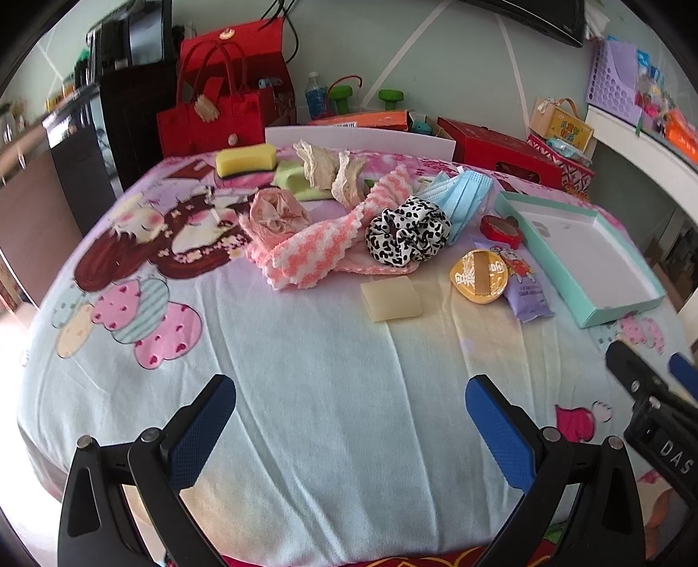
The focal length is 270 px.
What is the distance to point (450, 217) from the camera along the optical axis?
261 millimetres

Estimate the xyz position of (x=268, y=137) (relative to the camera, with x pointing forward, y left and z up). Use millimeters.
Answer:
(503, 171, 313)

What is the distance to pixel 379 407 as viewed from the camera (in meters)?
0.15

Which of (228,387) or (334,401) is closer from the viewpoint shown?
(228,387)

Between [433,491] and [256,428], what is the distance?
0.364 feet

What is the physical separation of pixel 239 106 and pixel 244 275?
1.529ft

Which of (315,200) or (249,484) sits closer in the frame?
(249,484)

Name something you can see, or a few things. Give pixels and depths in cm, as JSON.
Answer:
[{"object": "pink scrunchie", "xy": [275, 212], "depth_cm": 23.3}, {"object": "pink-and-white knitted cloth", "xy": [315, 242], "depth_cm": 21.1}, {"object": "blue face mask", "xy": [465, 199], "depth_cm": 25.4}, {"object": "leopard-print scrunchie", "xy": [407, 236], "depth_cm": 22.4}, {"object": "yellow sponge", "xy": [246, 160], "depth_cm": 36.3}, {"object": "beige foam block", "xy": [390, 300], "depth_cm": 20.0}]

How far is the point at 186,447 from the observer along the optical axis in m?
0.06

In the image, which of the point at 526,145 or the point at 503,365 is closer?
the point at 503,365

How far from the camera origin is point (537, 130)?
2.064ft

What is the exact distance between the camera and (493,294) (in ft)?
0.67

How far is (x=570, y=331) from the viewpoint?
20.0cm

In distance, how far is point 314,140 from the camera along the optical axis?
19.90 inches

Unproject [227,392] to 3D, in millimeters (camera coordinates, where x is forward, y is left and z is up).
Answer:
(97, 50, -44)

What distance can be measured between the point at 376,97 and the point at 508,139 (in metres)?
0.42

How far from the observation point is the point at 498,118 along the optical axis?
67.7 cm

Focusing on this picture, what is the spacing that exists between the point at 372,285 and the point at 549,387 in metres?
0.17
